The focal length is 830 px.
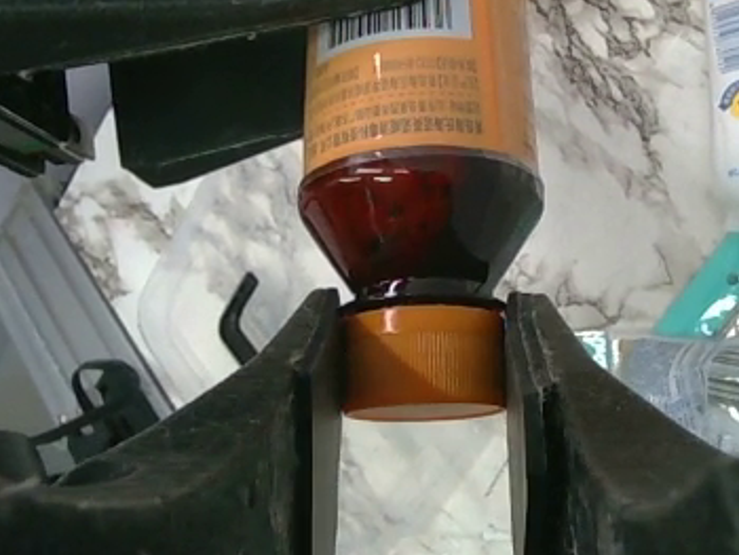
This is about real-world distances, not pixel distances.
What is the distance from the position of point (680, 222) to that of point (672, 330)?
0.04 metres

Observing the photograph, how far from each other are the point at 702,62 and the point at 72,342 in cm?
45.8

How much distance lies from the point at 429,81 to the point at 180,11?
0.04 meters

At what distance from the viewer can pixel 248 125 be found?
0.628 feet

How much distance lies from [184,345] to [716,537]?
495mm

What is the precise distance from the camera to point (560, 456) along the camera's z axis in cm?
9.2

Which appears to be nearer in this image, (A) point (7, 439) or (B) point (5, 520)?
(B) point (5, 520)

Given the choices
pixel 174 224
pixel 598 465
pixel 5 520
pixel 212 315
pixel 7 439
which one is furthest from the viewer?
pixel 174 224

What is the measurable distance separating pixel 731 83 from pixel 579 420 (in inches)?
9.90

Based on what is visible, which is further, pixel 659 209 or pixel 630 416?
pixel 659 209

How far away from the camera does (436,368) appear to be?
13.1cm

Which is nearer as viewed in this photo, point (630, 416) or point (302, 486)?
point (630, 416)

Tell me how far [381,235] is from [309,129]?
26 mm

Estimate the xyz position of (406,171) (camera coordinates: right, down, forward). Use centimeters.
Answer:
(0.6, -1.7, 13.5)

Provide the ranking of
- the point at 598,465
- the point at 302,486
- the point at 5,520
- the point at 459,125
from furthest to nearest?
the point at 459,125, the point at 302,486, the point at 598,465, the point at 5,520

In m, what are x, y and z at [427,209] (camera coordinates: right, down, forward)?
(0.010, -0.011, 0.136)

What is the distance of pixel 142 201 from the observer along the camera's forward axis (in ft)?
1.86

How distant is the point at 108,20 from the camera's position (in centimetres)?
13.3

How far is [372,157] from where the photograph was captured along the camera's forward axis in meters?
0.14

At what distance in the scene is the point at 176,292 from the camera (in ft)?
1.75

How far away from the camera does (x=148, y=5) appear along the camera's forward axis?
13.3 centimetres

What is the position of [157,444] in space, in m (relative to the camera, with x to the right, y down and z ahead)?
(-0.021, 0.016, 0.087)

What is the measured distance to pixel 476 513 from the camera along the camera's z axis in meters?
0.38
